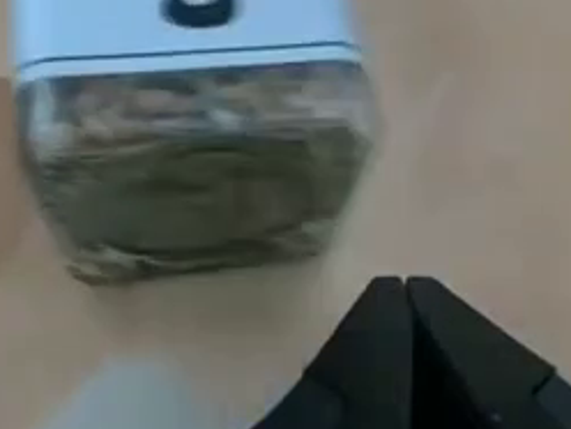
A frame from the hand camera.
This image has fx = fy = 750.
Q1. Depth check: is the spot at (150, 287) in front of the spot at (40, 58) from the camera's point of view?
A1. no

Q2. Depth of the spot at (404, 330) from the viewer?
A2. about 85 mm

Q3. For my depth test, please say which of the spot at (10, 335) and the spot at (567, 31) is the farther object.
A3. the spot at (567, 31)

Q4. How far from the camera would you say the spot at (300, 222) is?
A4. about 108 mm

